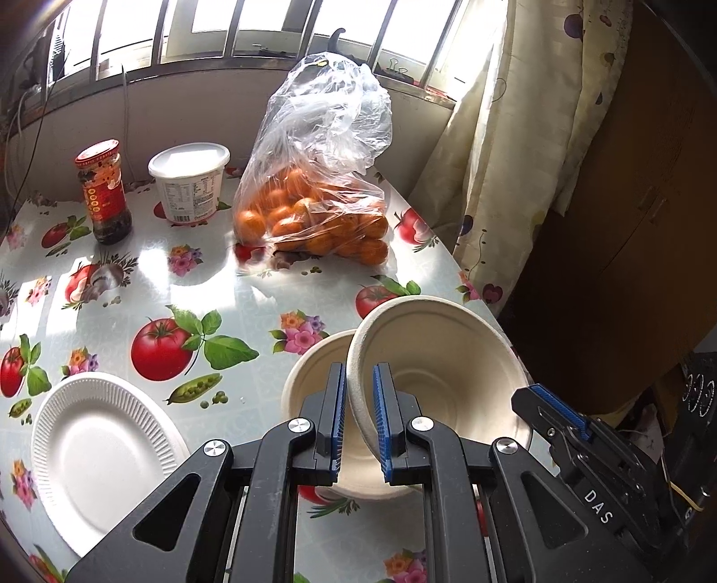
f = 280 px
**Can you see the curtain? Answer yes or no.**
yes

**From where this photo was taken, how far away is point (139, 163), in millimeters?**
356

**Do you have the white tub in sight? Answer yes or no.**
yes

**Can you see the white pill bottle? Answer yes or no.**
no

